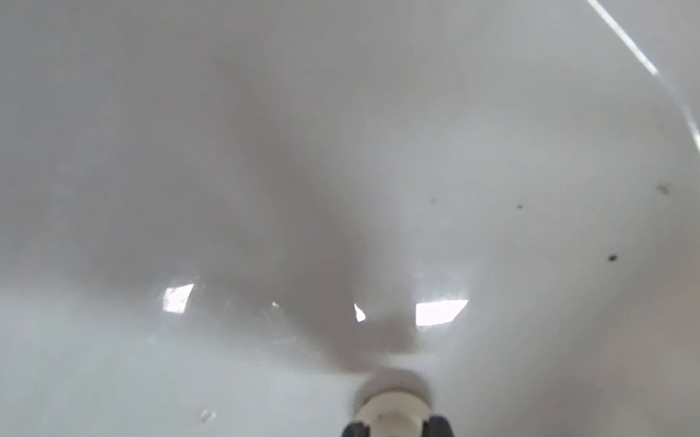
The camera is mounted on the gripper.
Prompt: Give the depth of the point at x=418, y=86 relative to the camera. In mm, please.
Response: 82mm

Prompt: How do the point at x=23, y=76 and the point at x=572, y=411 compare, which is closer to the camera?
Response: The point at x=23, y=76

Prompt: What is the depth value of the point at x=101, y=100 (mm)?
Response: 81mm

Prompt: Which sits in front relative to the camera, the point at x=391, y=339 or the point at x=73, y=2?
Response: The point at x=73, y=2

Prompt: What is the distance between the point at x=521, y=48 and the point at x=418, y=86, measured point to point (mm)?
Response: 18mm

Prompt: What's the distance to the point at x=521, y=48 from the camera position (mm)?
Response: 79mm

